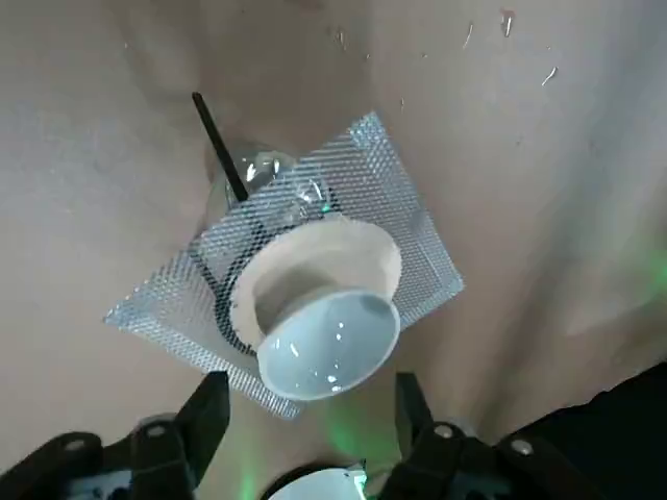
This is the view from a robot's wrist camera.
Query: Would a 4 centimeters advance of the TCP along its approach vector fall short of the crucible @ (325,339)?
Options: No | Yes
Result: No
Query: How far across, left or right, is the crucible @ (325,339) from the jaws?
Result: Right by 0.4 centimeters
